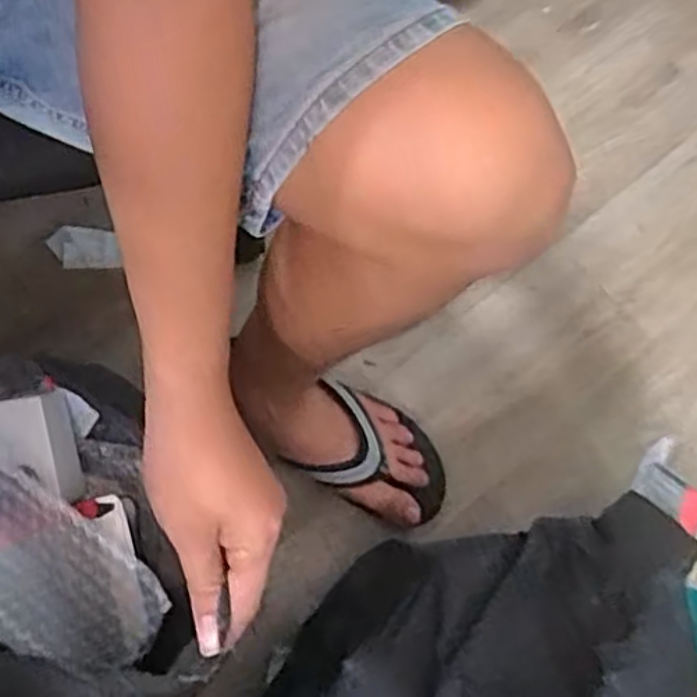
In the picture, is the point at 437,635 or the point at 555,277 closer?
the point at 437,635

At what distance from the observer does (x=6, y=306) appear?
0.85m

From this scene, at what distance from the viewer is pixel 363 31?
0.39 m

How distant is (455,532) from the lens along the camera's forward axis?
862 millimetres

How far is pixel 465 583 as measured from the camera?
69.8 cm

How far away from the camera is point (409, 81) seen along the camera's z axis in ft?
1.28

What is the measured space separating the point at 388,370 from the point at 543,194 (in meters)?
0.52

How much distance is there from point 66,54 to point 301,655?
525 millimetres

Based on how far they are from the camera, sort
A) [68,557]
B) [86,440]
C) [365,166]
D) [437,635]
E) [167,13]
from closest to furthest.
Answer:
[167,13]
[365,166]
[68,557]
[86,440]
[437,635]

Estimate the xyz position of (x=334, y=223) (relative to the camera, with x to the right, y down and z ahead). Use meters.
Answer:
(-0.009, -0.073, 0.443)

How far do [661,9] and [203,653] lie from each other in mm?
1109

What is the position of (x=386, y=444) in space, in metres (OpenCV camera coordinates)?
(0.032, 0.088, 0.854)

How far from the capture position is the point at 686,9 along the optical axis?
1.18 metres

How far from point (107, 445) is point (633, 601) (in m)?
0.39

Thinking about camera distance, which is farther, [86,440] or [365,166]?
[86,440]

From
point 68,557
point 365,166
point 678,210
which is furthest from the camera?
point 678,210

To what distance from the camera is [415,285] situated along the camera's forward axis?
0.48 metres

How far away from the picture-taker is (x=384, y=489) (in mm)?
849

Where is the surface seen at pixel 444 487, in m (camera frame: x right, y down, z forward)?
(0.090, 0.130, 0.875)

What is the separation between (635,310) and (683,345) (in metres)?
0.06

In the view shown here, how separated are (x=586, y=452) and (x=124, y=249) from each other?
62.5cm

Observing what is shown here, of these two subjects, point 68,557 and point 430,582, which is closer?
point 68,557

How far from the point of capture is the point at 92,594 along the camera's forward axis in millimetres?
544
